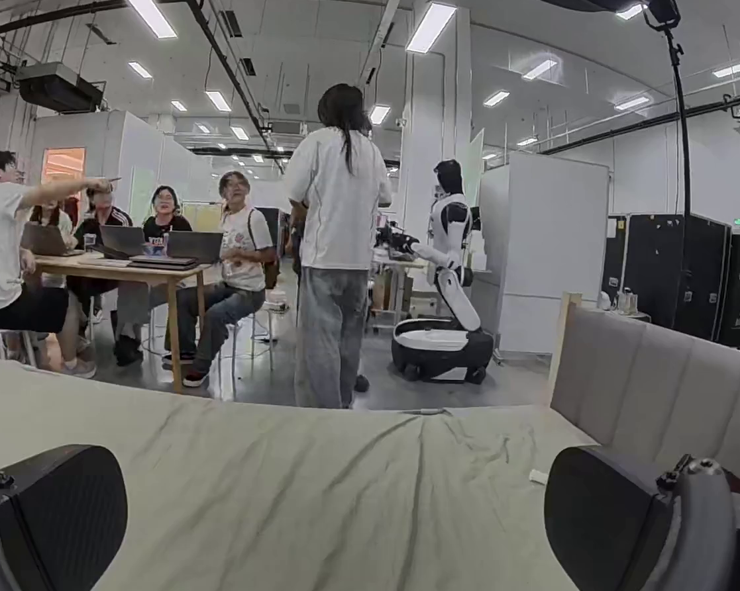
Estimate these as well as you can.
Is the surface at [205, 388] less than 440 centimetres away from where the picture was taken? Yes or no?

Yes.

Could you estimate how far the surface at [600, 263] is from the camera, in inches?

116.7 inches.

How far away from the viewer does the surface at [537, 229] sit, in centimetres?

294.0 centimetres.

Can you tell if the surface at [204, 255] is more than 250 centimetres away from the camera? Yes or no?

No.

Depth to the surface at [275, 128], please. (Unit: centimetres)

785.1 centimetres.

